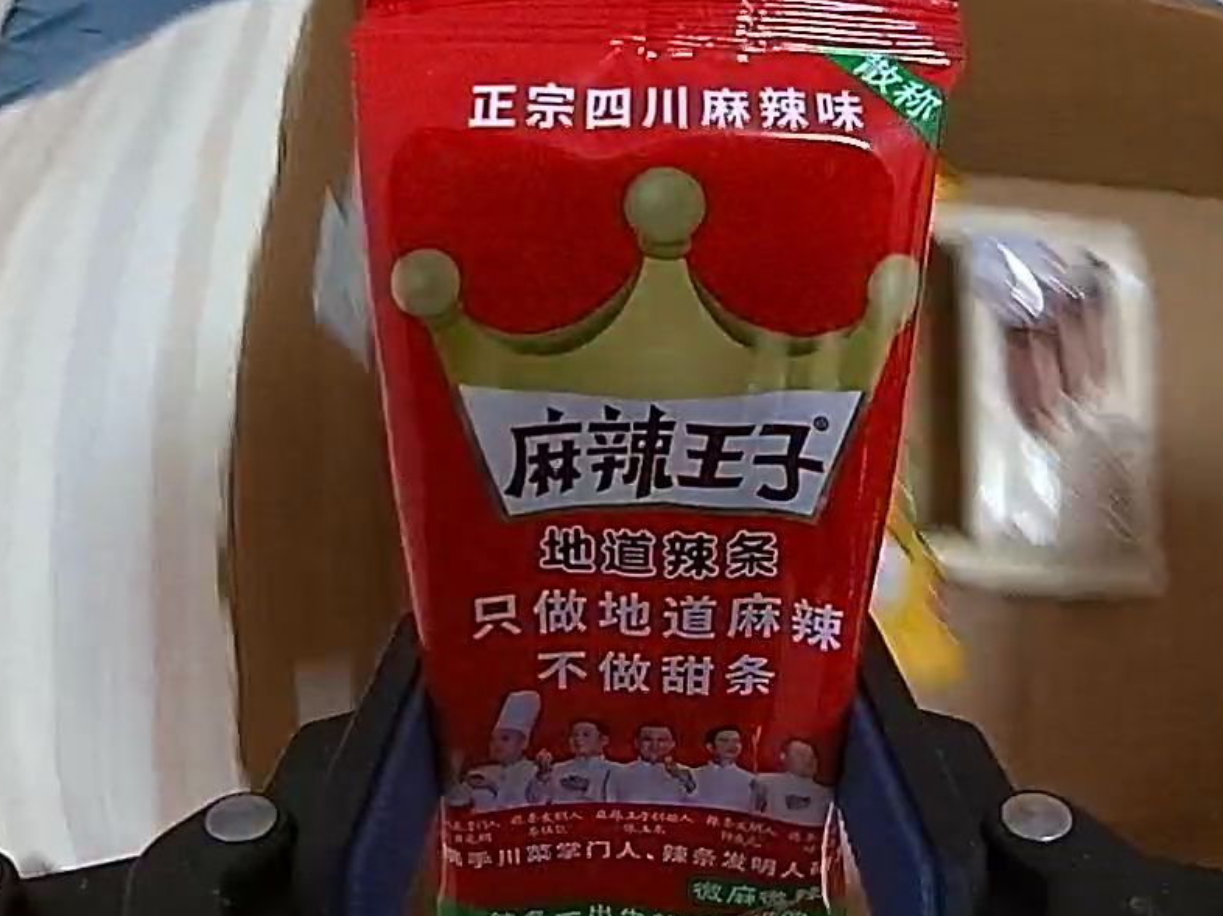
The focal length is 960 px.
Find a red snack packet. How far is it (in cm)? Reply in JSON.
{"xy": [644, 187], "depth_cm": 7.9}
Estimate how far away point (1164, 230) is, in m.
0.29
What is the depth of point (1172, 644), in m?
0.26
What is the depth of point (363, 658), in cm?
22.8
